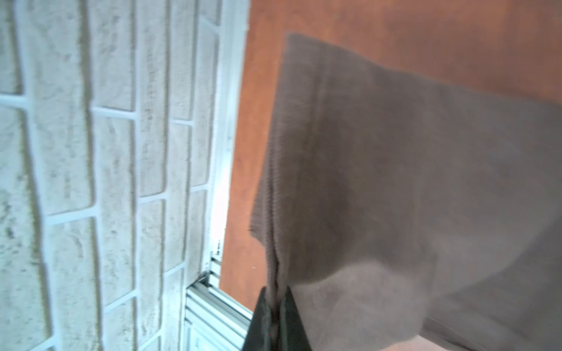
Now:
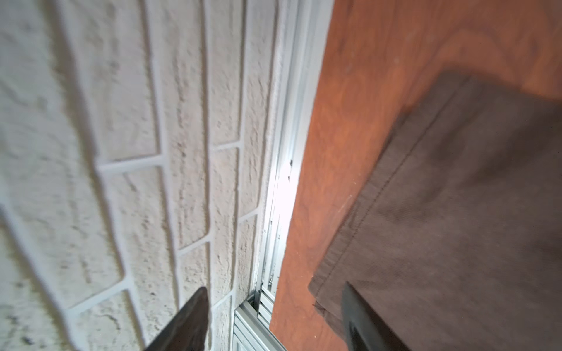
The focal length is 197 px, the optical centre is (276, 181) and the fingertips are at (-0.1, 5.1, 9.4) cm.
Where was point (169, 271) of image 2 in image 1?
[130, 214]
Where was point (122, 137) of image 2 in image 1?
[110, 92]
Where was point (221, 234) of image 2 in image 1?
[175, 196]
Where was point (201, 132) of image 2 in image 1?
[164, 105]
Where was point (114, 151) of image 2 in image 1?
[104, 100]
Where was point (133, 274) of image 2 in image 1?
[101, 204]
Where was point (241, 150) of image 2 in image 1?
[193, 129]
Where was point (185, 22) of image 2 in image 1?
[158, 34]
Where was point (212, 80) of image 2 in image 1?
[173, 73]
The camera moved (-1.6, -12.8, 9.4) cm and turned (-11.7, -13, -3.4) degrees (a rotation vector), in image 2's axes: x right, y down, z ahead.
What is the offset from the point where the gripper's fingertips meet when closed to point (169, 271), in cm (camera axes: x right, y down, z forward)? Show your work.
Match in image 1: (130, 214)
Lens distortion: small
Corrected for the turn = (130, 214) rotated by (11.7, 13, 3.4) degrees = (191, 165)
Shift in y = 165 - 271 = -106 px
Pixels from centre = 165 - 181 = -16 px
Depth = (focal length × move down - pixels from centre × move ahead) / shift = (197 × (-12.8) - (-16) × 9.4) / (-106) = (-2521.6 - (-150.4)) / (-106) = -2371.2 / (-106) = 22.4 cm
Right of the camera ≈ -12.2 cm
Down from the camera ≈ 9.6 cm
From the fingertips = (right, down, depth) - fingertips = (-12.2, 9.6, 22.4) - (-0.1, 5.1, 9.4) = (-12.1, 4.5, 13.0) cm
Between the fingers? no
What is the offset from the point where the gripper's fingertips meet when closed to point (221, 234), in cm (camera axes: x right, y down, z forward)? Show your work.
Match in image 1: (175, 196)
Lens distortion: small
Corrected for the turn = (175, 196) rotated by (11.7, 13, 3.4) degrees = (226, 152)
Shift in y = 152 - 234 = -82 px
Pixels from centre = 152 - 181 = -29 px
Depth = (focal length × move down - pixels from centre × move ahead) / shift = (197 × (-12.8) - (-29) × 9.4) / (-82) = (-2521.6 - (-272.6)) / (-82) = -2249 / (-82) = 27.4 cm
Right of the camera ≈ -7.7 cm
Down from the camera ≈ 6.9 cm
From the fingertips = (right, down, depth) - fingertips = (-7.7, 6.9, 27.4) - (-0.1, 5.1, 9.4) = (-7.6, 1.8, 18.0) cm
Between the fingers? no
